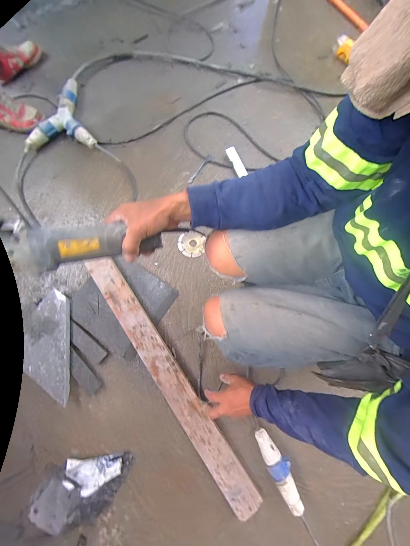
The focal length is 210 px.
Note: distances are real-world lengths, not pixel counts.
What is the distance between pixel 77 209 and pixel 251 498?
3.538 ft

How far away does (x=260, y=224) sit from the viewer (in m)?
0.36

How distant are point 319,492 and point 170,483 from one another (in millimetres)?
420

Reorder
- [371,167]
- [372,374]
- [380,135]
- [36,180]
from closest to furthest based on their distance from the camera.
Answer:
[380,135], [371,167], [372,374], [36,180]

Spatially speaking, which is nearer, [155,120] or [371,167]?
[371,167]

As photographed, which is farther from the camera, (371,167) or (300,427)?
(300,427)

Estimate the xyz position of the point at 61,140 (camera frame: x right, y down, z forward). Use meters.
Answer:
(-0.595, -0.552, 0.860)

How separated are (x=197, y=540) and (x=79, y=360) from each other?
0.59 m

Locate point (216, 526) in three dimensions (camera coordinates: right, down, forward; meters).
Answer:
(0.031, 0.695, 0.568)

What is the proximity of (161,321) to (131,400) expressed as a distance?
0.25 m

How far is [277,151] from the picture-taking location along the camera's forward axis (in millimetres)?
846

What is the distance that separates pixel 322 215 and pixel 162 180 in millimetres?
636

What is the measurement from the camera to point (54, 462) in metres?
0.59

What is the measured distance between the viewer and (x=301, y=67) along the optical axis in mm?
992

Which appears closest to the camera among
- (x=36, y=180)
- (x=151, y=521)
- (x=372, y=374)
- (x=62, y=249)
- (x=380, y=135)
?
(x=380, y=135)

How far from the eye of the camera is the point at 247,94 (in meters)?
0.91

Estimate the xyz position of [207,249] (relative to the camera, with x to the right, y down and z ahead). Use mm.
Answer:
(5, -47, 420)

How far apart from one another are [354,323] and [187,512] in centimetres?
68.5

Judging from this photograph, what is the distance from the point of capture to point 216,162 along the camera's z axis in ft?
2.71

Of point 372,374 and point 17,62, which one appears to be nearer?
point 372,374

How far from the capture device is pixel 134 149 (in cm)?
84.0

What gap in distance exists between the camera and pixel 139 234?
34.9 centimetres

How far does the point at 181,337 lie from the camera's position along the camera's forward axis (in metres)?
0.68
